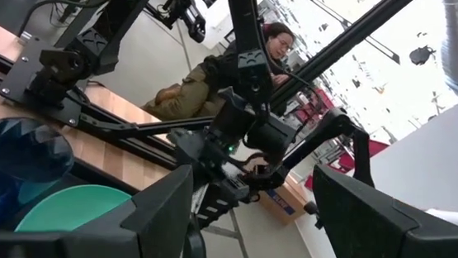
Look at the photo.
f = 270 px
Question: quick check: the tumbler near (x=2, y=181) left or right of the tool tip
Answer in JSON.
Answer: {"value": "left"}

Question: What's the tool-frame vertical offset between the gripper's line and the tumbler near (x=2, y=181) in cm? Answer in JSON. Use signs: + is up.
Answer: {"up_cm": -9.7}

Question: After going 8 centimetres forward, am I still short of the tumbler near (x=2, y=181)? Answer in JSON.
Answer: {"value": true}

